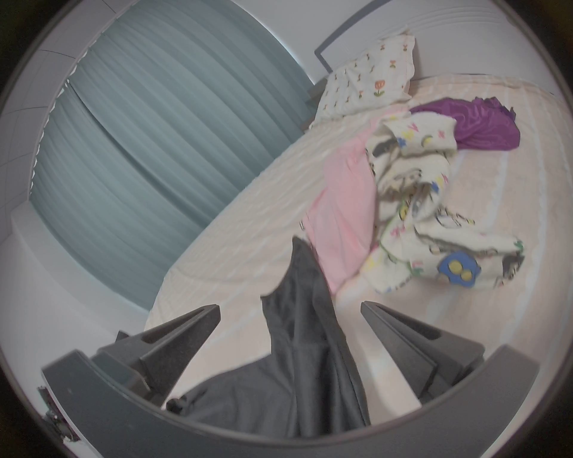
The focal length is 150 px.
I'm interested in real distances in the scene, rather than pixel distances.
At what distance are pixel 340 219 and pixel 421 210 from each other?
80 millimetres

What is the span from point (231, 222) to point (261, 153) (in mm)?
830

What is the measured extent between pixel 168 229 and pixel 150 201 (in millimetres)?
312

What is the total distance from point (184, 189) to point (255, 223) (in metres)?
1.09

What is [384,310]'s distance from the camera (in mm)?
69

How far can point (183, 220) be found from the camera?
4.180 ft

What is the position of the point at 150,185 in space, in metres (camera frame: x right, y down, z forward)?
(-1.173, -0.385, 1.046)

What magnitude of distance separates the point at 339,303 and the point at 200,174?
1371mm

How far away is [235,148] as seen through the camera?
45.20 inches

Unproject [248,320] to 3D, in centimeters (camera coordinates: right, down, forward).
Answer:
(-6.4, 15.5, 23.8)

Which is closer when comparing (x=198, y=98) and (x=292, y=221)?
(x=292, y=221)

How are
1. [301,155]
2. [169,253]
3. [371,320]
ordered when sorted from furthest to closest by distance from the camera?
[169,253], [301,155], [371,320]

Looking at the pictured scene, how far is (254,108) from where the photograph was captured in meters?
1.04

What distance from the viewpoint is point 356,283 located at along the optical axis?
6.63 inches

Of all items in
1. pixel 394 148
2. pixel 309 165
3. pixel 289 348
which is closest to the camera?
pixel 394 148

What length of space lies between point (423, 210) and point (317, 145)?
597mm

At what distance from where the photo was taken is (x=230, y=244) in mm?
506

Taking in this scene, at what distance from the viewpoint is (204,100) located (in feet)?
2.95

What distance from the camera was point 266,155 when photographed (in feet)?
4.07

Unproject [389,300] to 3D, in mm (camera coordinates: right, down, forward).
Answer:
(107, 73, 132)

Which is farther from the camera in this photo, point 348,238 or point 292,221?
point 292,221

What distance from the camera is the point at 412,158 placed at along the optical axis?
0.369 feet

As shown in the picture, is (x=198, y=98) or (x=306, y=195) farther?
(x=198, y=98)
